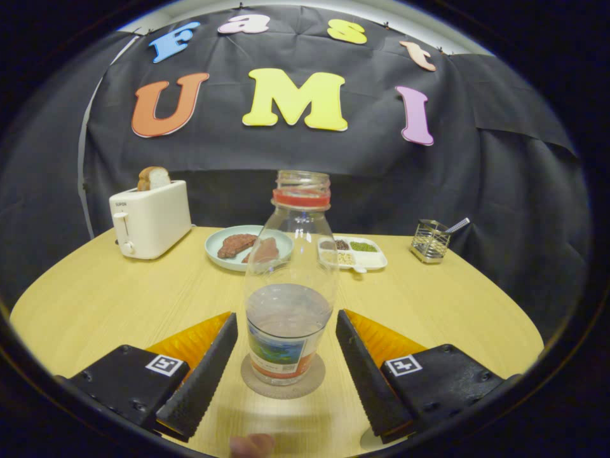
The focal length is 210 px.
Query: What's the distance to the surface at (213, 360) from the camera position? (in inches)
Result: about 3.2 in
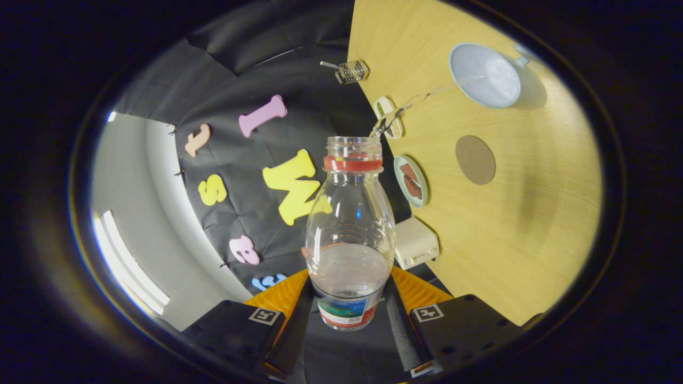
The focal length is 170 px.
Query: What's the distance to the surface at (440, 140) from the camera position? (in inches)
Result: about 14.0 in
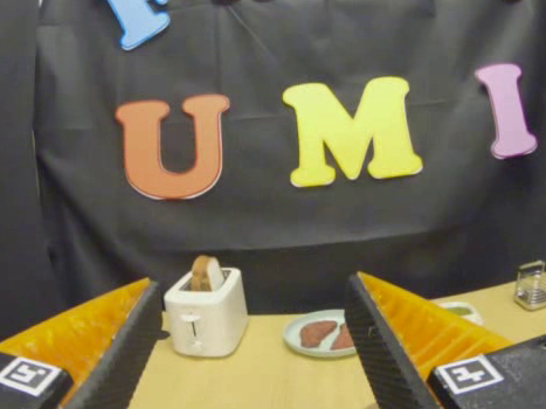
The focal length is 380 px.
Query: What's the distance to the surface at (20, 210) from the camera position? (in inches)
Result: about 33.4 in
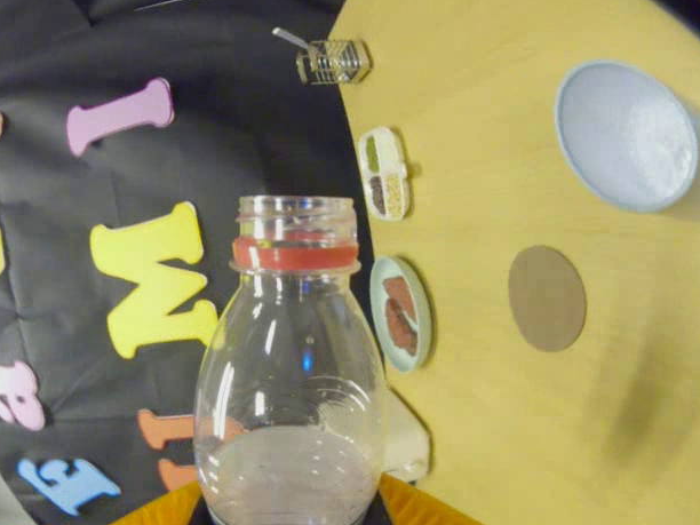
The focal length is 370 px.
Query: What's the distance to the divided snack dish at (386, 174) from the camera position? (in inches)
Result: about 23.9 in
